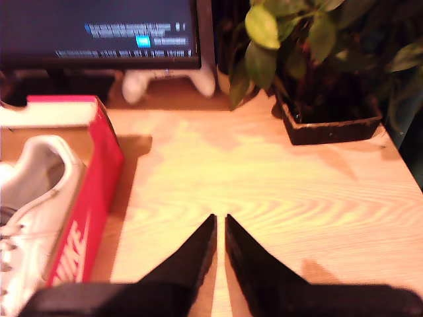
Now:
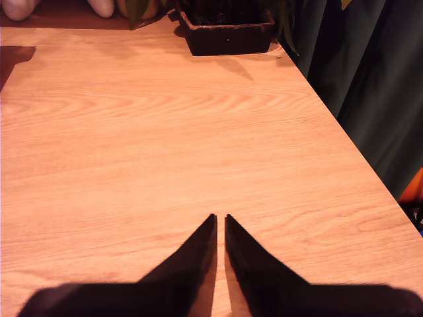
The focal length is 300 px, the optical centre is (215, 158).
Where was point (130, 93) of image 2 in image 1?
[238, 196]
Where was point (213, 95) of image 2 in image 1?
[318, 201]
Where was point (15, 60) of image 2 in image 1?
[137, 153]
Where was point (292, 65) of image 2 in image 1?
[398, 158]
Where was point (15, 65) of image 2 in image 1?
[138, 159]
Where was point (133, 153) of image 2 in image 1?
hidden
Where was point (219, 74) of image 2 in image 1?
[321, 172]
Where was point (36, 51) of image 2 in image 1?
[153, 141]
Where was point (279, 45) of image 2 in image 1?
[383, 128]
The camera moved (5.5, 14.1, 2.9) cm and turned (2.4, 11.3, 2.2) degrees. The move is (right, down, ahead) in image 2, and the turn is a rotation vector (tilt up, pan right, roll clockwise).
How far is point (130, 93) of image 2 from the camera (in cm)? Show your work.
Same point in image 1: (238, 196)
Lens distortion: small
Corrected for the turn = (238, 196) rotated by (-2.4, -11.3, -2.2) degrees = (180, 209)
Parallax in y = 209 − 93 = 116 px
Pixels from centre = 209 − 158 = 51 px
Depth = (focal length × move down − pixels from centre × move ahead) / parallax = (300 × 14.1 − 51 × 2.9) / 116 = (4230 − 147.9) / 116 = 4082.1 / 116 = 35.2 cm
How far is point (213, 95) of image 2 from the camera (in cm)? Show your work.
Same point in image 1: (318, 201)
Lens distortion: small
Corrected for the turn = (318, 201) rotated by (-2.4, -11.3, -2.2) degrees = (257, 209)
Parallax in y = 209 − 95 = 114 px
Pixels from centre = 209 − 158 = 51 px
Depth = (focal length × move down − pixels from centre × move ahead) / parallax = (300 × 14.1 − 51 × 2.9) / 114 = (4230 − 147.9) / 114 = 4082.1 / 114 = 35.8 cm
